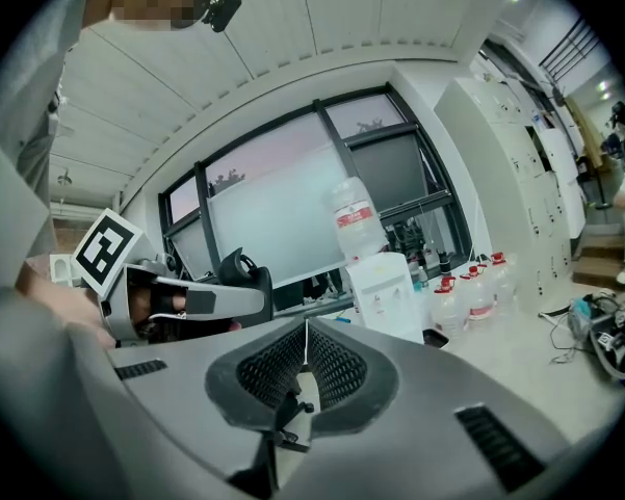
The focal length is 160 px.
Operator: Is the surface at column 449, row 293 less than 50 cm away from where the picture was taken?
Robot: no
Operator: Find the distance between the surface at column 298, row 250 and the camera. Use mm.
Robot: 1528 mm
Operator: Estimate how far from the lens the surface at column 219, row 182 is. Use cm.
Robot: 166.5 cm
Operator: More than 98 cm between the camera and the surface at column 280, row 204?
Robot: yes
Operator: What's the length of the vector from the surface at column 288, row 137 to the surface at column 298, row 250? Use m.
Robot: 1.252 m
